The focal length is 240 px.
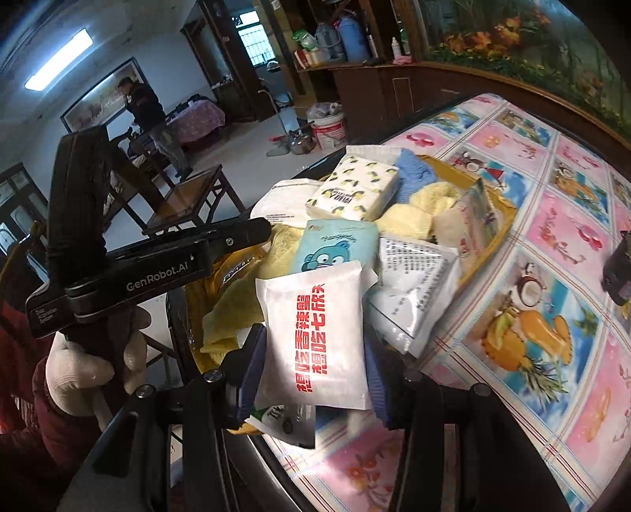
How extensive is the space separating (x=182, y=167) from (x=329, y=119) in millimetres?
2458

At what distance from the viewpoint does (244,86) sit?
104.66 inches

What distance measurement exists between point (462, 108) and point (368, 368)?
0.534 metres

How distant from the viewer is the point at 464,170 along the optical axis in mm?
263

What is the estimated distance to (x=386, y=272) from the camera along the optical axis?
0.489ft

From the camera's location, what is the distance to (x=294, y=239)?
197mm

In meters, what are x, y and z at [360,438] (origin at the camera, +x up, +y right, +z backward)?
(-0.120, 0.034, -0.138)

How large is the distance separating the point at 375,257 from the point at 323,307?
0.057 metres

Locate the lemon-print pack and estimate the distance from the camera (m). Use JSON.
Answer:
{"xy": [355, 189], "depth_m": 0.185}

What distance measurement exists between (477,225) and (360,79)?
152.0cm

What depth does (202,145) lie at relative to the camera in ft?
10.629

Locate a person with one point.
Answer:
(152, 118)

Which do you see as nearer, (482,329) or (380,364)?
(380,364)

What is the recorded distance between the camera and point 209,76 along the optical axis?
317.0 centimetres

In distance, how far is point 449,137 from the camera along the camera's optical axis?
0.312 meters

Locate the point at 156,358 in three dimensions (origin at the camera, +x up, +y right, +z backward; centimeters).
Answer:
(-48.4, -82.9, -103.8)

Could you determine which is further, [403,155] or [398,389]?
[403,155]

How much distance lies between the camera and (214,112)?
2694 mm

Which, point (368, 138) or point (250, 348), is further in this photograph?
point (368, 138)
